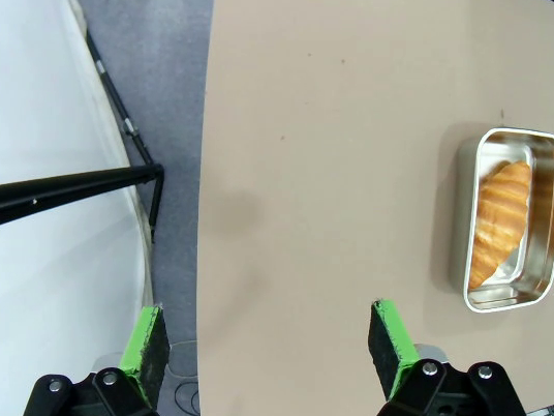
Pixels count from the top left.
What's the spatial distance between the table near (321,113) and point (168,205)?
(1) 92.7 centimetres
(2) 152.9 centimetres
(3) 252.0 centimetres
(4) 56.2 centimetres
(1)
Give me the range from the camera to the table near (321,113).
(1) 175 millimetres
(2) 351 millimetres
(2)
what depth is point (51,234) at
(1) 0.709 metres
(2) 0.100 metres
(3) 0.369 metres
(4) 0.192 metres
(1)
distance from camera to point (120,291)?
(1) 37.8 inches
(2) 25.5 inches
(1)
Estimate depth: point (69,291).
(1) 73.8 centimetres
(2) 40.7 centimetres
(1)
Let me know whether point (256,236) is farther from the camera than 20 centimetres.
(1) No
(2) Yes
(2)
